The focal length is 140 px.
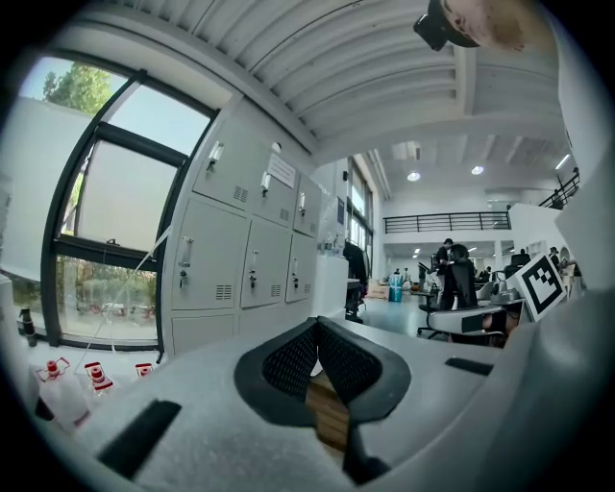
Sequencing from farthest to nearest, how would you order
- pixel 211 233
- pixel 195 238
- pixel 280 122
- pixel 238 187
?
pixel 280 122, pixel 238 187, pixel 211 233, pixel 195 238

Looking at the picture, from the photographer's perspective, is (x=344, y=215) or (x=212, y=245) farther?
(x=344, y=215)

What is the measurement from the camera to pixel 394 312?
9.184ft

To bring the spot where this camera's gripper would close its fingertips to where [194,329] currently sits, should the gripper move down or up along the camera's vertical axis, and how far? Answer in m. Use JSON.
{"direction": "down", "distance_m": 0.271}

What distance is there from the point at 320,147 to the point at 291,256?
1692 millimetres

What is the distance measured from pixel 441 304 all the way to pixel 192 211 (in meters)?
2.365

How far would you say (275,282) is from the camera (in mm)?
786

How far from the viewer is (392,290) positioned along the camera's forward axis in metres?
4.228

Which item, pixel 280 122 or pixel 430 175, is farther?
pixel 430 175

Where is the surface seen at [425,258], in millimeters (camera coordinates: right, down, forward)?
(4860, 495, 5268)

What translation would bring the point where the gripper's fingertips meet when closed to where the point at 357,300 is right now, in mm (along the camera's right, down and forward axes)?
(730, 798, 2047)

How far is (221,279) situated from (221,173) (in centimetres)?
46.1

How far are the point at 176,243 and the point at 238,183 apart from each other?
38.1cm

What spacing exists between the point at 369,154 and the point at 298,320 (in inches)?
212.91

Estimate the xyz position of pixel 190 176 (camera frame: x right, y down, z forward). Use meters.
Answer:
(-0.469, -0.274, 0.440)

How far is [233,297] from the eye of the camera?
59.0cm

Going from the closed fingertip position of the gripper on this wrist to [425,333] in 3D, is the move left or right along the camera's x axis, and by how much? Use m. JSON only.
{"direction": "right", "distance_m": 1.629}

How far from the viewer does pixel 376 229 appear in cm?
534.6

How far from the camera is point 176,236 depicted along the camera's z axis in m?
0.412

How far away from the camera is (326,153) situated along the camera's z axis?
1.720m

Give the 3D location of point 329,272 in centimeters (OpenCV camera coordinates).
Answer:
(14.8, 21.4, 117.5)

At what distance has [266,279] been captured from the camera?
73.8 centimetres

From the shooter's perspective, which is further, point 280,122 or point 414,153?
point 414,153

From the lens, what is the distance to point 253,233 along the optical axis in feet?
2.243

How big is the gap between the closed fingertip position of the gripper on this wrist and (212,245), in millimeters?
584

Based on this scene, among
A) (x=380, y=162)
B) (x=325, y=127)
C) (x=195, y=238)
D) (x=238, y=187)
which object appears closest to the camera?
(x=195, y=238)

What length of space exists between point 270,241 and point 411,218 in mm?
6485
